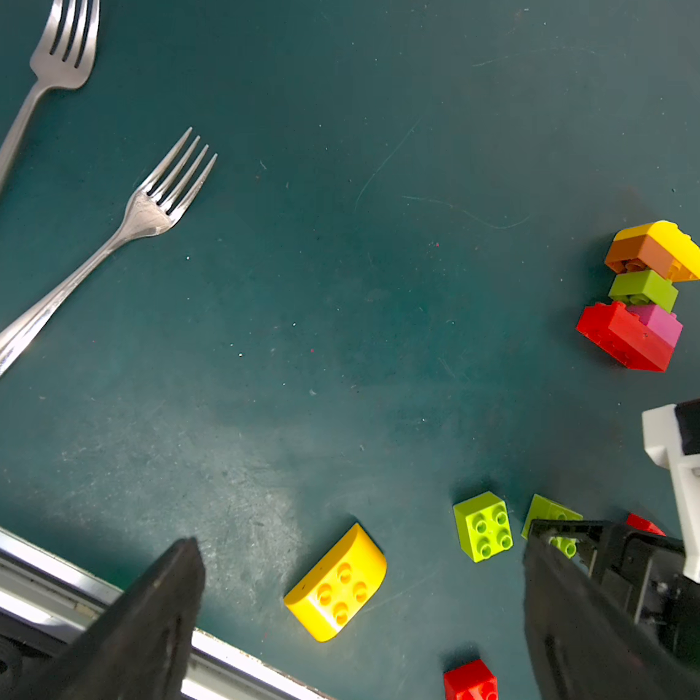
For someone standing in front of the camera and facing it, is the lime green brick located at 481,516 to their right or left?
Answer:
Left
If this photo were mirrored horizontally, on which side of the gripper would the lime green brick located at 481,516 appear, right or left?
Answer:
Left
